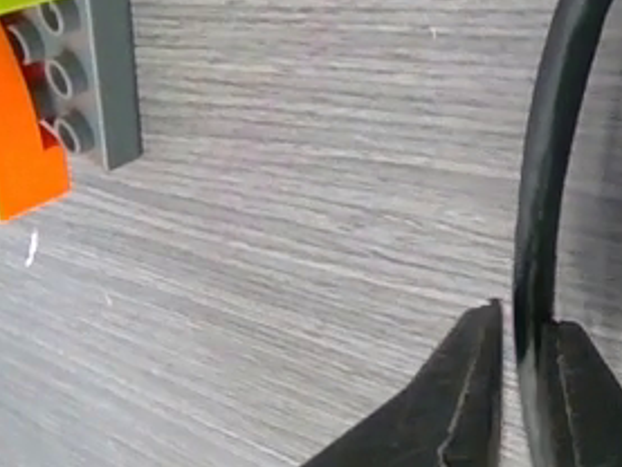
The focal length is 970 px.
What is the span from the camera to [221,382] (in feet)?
0.898

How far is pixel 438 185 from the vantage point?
6.54 inches

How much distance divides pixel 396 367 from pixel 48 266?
0.160m

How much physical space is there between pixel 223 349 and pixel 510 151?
131 mm

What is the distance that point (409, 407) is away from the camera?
10.3 cm

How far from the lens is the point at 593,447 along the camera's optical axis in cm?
8.6

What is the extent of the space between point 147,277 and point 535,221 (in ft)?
0.525

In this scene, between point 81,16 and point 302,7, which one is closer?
point 302,7

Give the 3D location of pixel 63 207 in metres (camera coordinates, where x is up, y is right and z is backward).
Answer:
(0.007, -0.067, -0.297)

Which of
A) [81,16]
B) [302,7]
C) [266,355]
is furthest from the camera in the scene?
[266,355]

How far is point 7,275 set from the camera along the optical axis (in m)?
0.365

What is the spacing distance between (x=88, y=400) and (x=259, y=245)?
16.4cm

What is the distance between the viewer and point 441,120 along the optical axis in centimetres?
15.9

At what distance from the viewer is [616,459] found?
0.083m

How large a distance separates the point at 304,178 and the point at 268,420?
0.089 metres

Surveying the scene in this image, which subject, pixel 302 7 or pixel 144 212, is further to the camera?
pixel 144 212

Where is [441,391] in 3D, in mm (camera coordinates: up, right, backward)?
(-17, 15, -107)

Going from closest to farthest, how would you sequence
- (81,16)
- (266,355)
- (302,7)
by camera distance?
1. (302,7)
2. (81,16)
3. (266,355)

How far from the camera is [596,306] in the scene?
0.150m

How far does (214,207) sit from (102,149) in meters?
0.029

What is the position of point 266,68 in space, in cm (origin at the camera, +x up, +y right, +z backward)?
(3.1, -0.7, -19.0)

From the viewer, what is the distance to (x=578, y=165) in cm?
14.0
